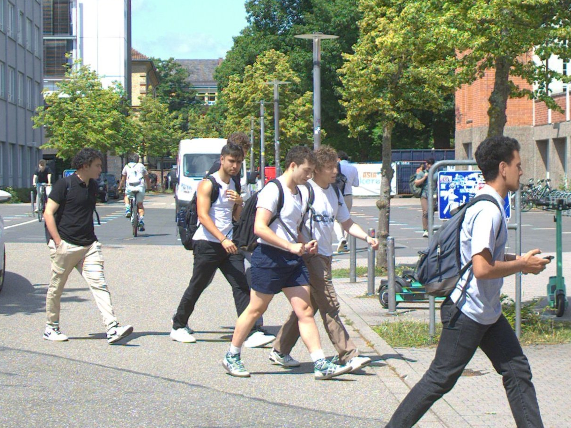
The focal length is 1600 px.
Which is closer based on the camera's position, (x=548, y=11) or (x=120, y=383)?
(x=120, y=383)

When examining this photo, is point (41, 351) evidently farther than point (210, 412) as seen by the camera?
Yes

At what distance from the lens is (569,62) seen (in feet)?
47.0

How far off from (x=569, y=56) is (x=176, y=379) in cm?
475

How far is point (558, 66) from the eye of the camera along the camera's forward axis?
559 inches

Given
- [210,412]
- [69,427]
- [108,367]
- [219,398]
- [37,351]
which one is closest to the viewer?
[69,427]

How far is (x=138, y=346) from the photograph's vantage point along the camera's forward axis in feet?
47.6

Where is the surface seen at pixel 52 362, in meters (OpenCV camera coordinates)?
(-1.91, 1.21, 13.16)

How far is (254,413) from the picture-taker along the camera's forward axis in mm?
10616

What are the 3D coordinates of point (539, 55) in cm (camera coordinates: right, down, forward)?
(212, -132, 1347)

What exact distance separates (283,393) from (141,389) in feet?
3.37

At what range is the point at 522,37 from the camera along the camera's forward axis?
43.7 feet

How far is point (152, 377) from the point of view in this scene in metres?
12.3

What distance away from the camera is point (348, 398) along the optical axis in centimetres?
1145

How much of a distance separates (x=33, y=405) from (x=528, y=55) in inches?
211

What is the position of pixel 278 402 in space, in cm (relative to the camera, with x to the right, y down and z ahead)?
(-5, 130, 1118)

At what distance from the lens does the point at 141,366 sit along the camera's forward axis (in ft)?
42.2

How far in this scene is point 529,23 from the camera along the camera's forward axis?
533 inches

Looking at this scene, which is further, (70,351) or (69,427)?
(70,351)

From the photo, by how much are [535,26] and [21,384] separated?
5.21 metres

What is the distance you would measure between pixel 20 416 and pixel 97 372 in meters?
2.33

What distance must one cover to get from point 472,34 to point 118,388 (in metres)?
5.10

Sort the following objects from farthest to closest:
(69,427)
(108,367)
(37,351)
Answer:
(37,351)
(108,367)
(69,427)
